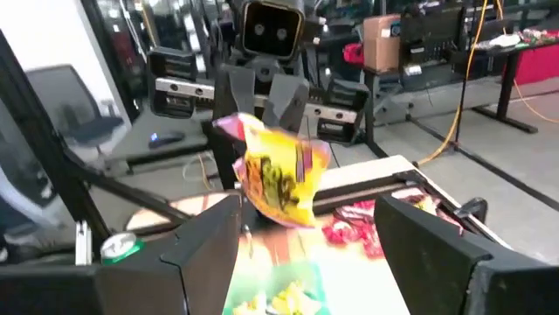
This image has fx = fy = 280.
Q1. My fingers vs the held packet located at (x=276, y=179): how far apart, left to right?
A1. left 1.5 cm

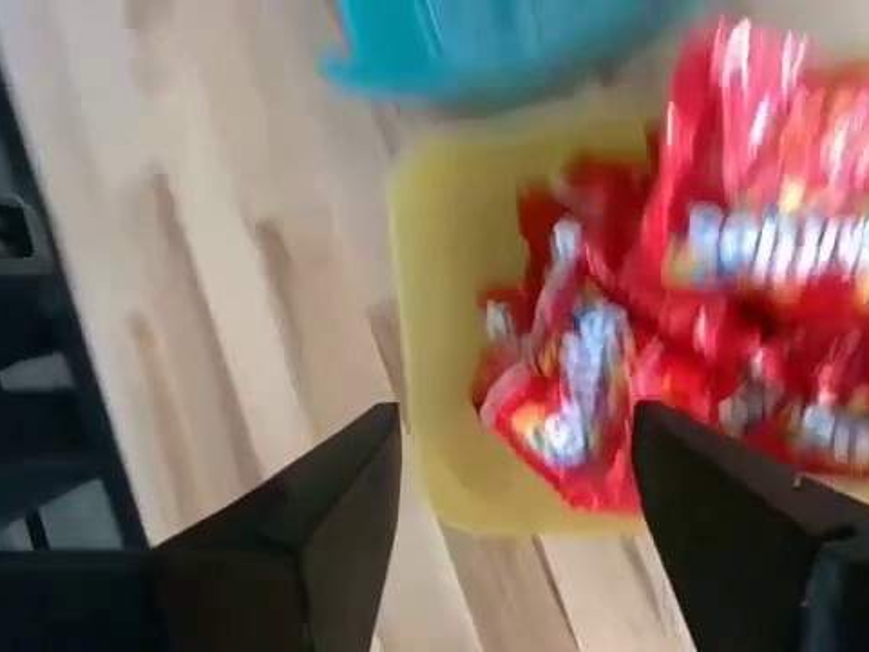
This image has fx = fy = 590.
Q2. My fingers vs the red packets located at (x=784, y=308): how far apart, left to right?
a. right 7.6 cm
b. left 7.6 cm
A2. a.

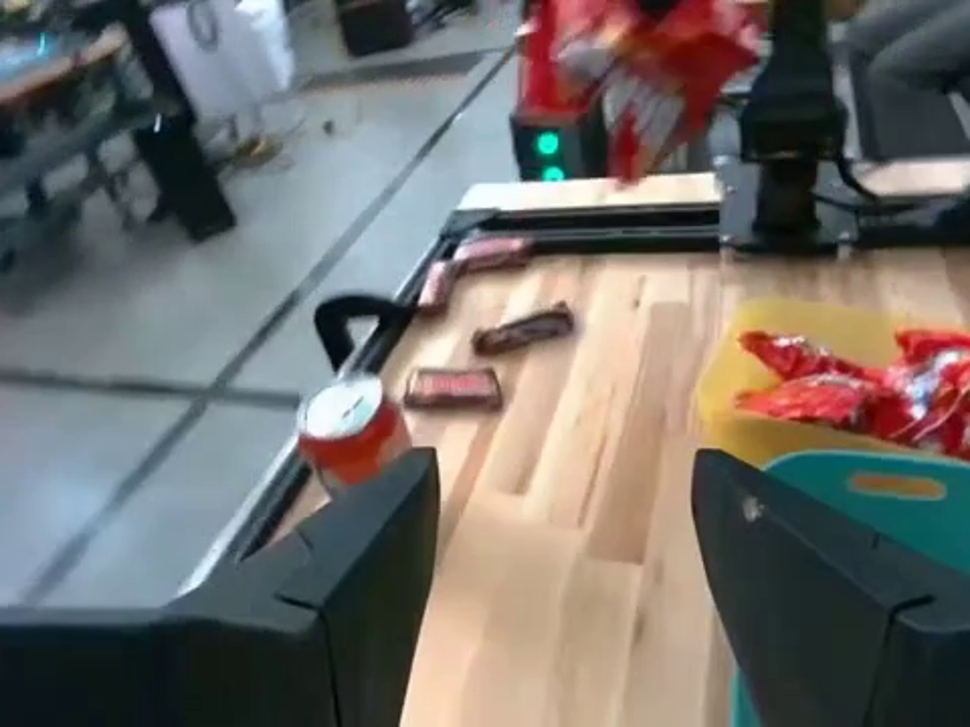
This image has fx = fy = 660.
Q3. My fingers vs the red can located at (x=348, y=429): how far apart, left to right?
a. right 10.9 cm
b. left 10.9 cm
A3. b.

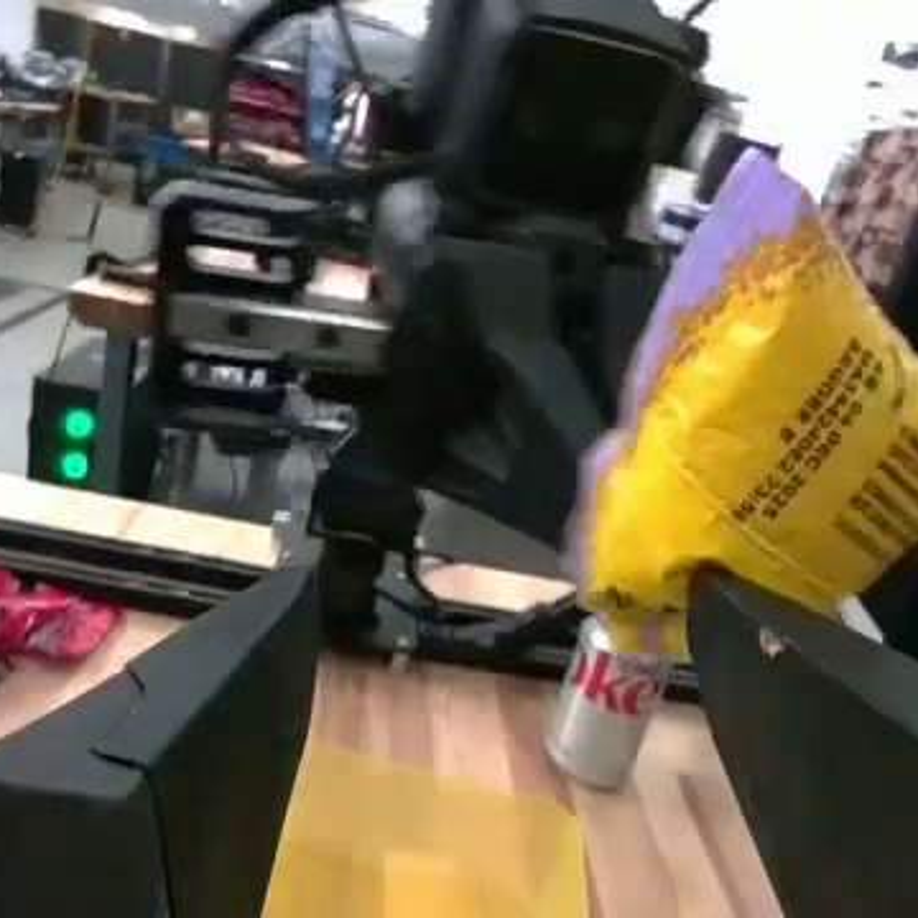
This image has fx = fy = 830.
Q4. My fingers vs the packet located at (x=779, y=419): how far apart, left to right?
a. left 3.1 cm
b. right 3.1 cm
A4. b.

